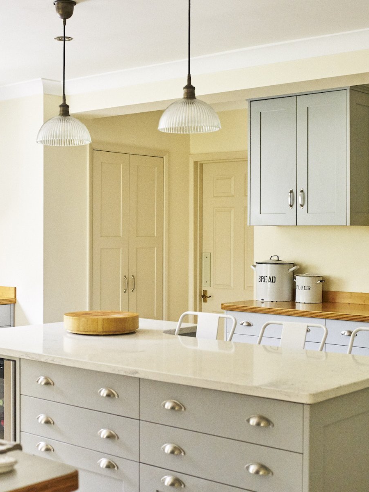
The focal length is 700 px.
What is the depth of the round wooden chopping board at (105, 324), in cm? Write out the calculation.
Edge pixels: (63, 322), (138, 322)
Actual span ≈ 36.6 cm
Apparent span = 138 - 63 = 75 px
Distance = focal length · actual span / apparent span = 700 · 36.6 / 75 = 341.6 cm
